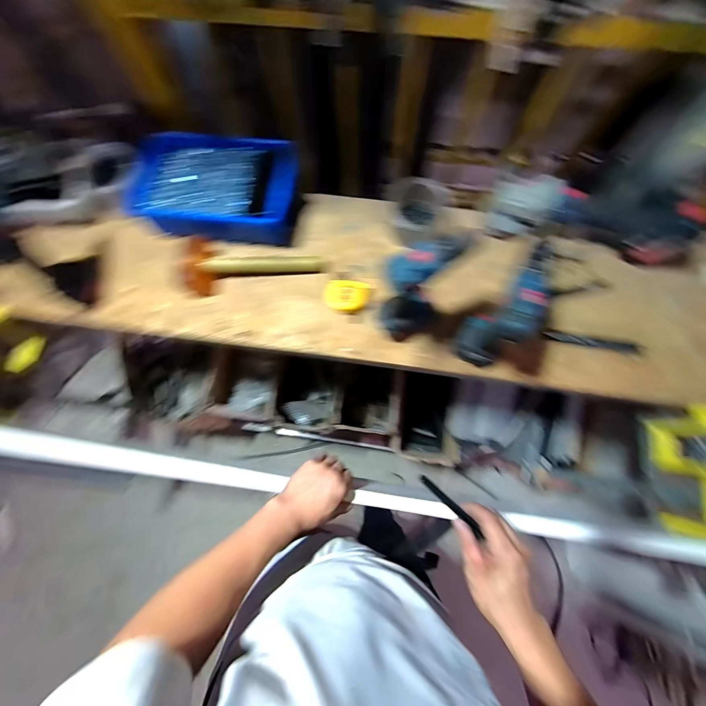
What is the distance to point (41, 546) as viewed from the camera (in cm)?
138.4

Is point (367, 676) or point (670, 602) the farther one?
point (670, 602)

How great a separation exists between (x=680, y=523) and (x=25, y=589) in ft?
7.505

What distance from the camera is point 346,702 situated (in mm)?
211

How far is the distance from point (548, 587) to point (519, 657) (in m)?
1.273

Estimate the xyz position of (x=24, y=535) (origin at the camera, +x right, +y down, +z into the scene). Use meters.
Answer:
(-1.461, 0.813, 1.387)

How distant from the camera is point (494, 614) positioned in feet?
1.203

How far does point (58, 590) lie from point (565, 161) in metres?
2.864

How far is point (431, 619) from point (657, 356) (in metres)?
0.658

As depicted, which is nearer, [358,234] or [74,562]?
[358,234]

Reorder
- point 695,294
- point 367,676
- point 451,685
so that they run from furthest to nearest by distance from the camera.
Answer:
1. point 695,294
2. point 451,685
3. point 367,676

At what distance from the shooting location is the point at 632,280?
0.597 m

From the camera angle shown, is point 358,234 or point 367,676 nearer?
point 367,676

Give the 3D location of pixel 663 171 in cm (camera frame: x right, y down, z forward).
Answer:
(62.8, -36.6, 63.0)

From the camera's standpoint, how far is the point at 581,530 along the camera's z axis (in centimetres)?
112.8

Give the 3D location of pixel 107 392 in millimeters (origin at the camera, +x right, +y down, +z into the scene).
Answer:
(-936, 149, 1187)

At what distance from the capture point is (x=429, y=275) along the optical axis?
43.1 cm

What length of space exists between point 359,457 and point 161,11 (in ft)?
4.621

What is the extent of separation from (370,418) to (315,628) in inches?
38.88

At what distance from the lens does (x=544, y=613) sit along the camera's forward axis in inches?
50.39

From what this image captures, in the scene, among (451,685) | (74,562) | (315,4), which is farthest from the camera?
(74,562)

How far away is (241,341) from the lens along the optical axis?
0.623 m

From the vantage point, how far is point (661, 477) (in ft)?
2.159
